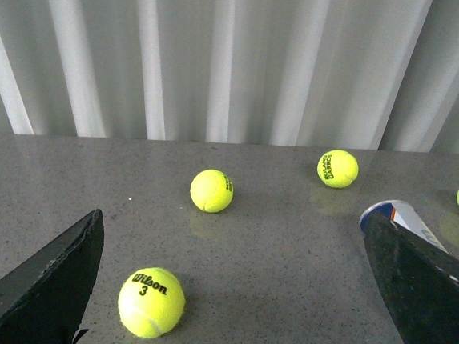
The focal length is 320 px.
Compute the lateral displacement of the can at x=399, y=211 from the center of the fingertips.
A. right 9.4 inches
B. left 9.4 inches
A.
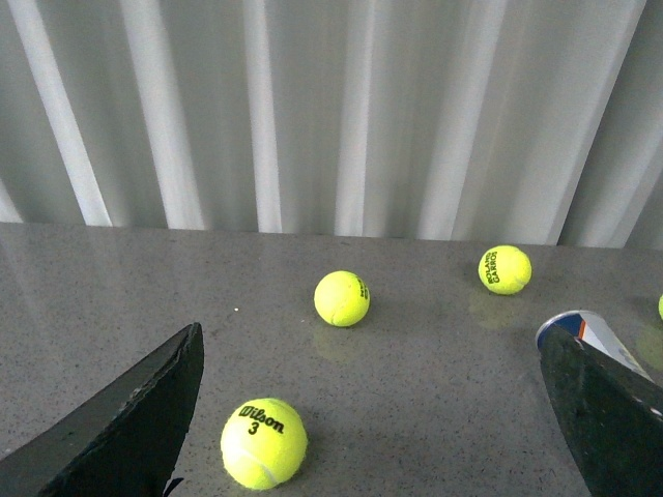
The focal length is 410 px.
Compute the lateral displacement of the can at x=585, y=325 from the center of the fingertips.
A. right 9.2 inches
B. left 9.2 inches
A.
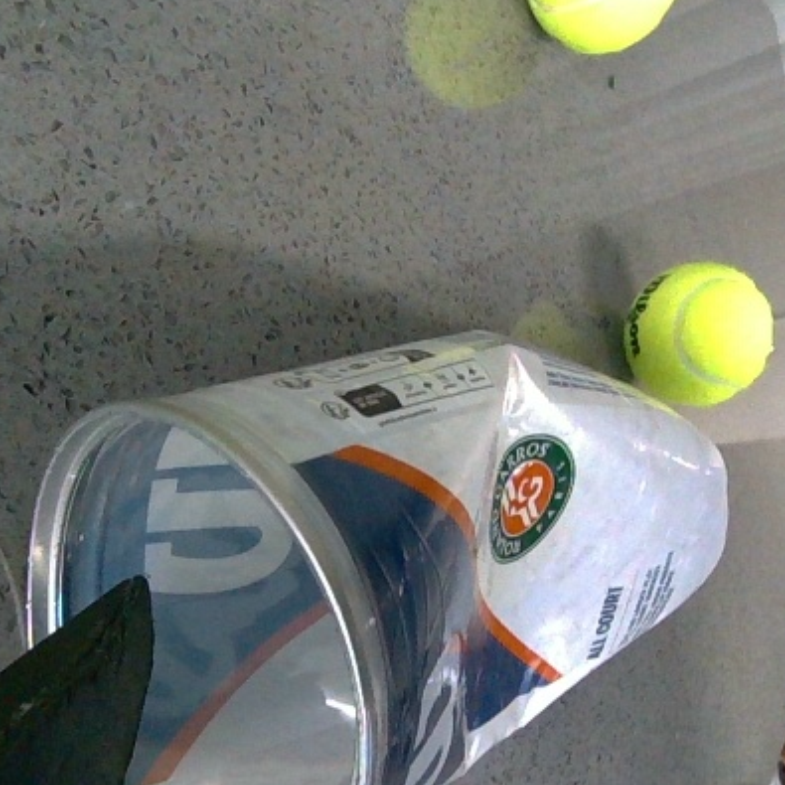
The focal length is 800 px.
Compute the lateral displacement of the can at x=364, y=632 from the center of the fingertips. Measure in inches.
Left 0.5 inches
